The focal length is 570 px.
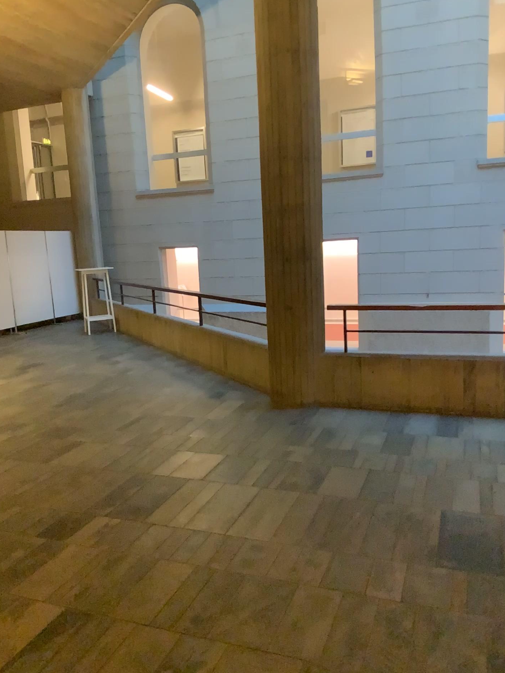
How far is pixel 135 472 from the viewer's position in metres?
3.86

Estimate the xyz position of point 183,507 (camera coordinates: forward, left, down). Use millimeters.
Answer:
(3330, 400, 991)

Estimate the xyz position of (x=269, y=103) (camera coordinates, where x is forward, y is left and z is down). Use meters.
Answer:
(4.96, -0.15, -2.04)

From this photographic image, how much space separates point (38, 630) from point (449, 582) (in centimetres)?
174

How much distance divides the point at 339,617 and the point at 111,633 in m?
0.92

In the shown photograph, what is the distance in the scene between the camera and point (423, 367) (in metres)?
5.00

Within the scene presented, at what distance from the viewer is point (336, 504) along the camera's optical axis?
129 inches

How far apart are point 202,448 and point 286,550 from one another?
5.07ft

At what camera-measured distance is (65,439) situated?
4537 mm

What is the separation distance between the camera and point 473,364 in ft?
15.9

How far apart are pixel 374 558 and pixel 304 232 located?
2.96 meters

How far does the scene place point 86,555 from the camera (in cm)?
286

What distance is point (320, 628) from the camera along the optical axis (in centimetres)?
227

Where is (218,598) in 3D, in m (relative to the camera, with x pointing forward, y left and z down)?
(2.47, 0.15, 1.13)

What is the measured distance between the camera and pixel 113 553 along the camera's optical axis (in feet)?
9.42

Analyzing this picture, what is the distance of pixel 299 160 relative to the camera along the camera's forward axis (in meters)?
4.85

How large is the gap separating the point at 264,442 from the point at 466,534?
1752 millimetres

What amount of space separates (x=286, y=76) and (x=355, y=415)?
295cm
